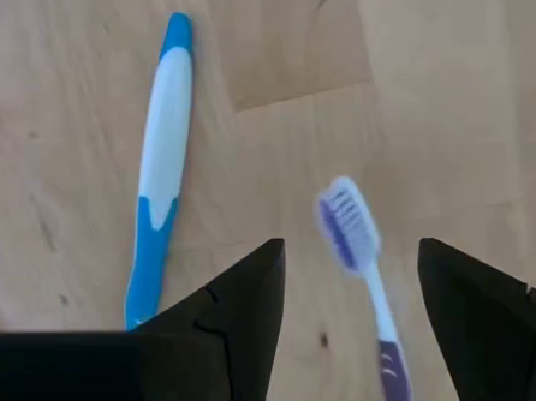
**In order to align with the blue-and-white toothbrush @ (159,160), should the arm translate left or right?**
left

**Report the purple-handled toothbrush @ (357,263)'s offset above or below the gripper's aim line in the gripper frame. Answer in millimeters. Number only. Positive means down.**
22

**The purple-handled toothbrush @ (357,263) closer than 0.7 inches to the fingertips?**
Nope.

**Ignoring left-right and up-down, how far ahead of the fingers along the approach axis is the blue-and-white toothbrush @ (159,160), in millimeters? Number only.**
29

